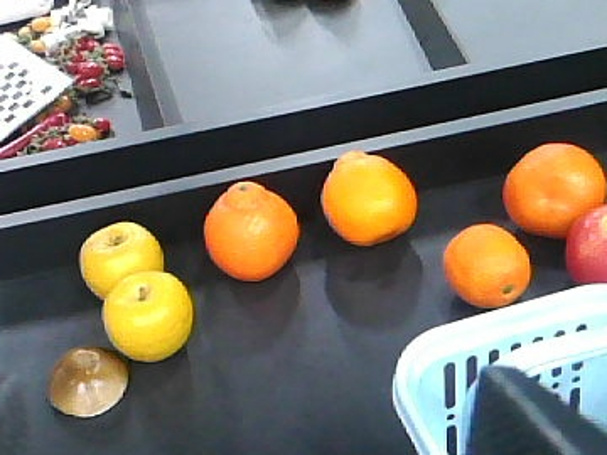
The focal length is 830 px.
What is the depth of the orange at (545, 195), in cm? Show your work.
Actual size ≈ 9.1 cm
Opposite edges: (516, 223), (590, 154)
Apparent size = √((590 - 516)² + (223 - 154)²) = 101 px
Depth = focal length × actual size / apparent size = 830 × 9.1 / 101 = 74.8 cm
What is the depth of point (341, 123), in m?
0.952
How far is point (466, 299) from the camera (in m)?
0.743
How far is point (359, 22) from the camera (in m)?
1.223
